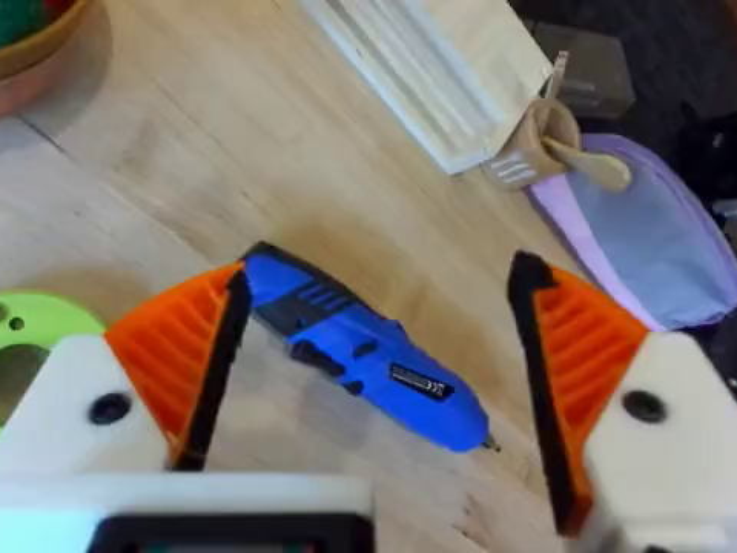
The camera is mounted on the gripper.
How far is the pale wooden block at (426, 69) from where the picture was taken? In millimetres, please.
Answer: 413 mm
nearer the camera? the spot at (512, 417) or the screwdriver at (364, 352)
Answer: the screwdriver at (364, 352)
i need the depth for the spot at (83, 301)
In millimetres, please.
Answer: 298 mm
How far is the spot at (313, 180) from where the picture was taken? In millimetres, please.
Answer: 388 mm
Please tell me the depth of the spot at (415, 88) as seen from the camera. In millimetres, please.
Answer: 423 mm
